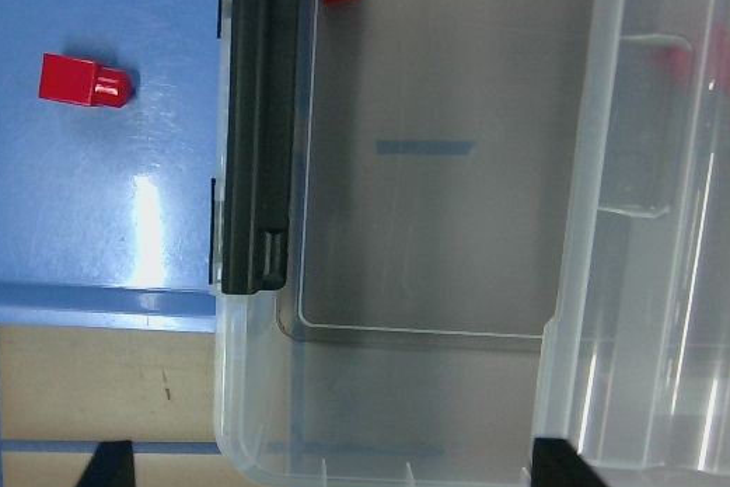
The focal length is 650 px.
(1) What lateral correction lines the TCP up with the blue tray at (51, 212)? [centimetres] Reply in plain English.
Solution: Measured sideways from the fingers, the position of the blue tray at (51, 212) is 18.9 cm to the left.
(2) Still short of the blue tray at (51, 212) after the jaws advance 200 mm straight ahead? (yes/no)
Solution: yes
